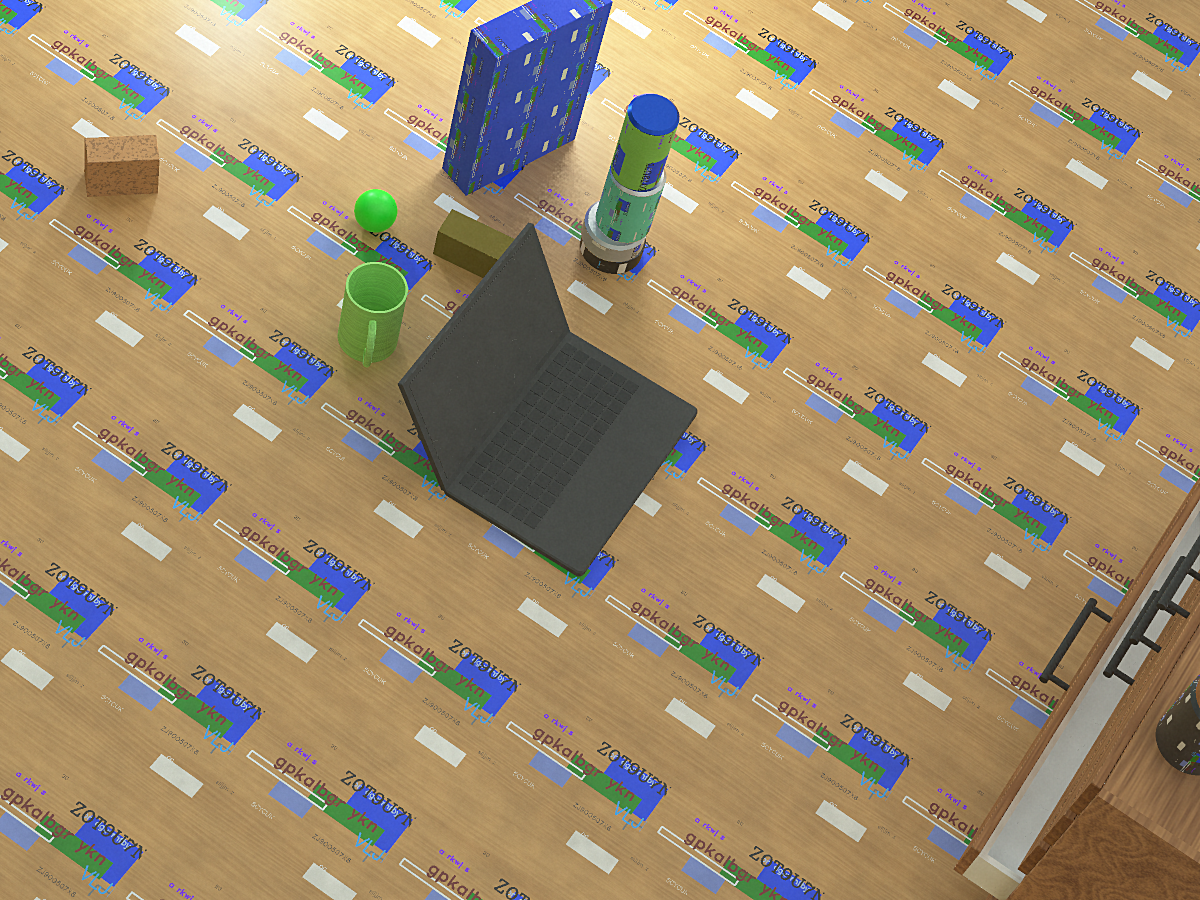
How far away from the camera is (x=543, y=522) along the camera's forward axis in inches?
122.29

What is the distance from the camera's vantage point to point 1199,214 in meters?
3.580

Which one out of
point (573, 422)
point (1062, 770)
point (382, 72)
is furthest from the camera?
point (382, 72)

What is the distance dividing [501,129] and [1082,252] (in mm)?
848

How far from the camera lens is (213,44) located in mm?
3417

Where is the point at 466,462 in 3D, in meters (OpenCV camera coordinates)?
(-0.167, 0.016, 3.129)

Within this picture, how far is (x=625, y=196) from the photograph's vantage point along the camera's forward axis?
10.481 ft

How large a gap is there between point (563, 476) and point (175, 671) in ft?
1.801

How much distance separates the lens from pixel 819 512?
320.2 cm

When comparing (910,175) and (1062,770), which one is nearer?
(1062,770)

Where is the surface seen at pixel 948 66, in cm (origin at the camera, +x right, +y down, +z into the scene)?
(50.7, -55.7, 364.0)

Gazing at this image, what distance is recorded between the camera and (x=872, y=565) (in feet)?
10.416

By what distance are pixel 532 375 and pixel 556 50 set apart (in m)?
0.417

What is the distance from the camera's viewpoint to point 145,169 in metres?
3.223

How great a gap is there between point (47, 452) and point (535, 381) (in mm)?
619

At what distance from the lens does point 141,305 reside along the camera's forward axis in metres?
3.178

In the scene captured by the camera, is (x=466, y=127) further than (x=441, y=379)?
Yes
